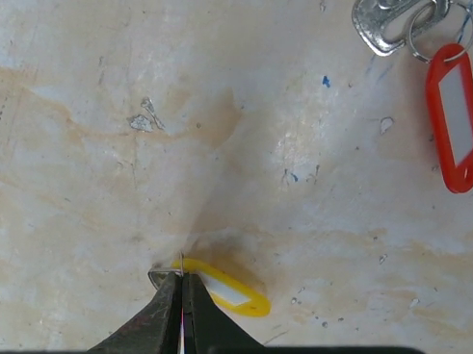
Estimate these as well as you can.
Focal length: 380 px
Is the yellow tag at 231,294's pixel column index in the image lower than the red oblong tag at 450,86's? Yes
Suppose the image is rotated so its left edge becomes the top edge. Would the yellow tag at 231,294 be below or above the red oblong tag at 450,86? Above
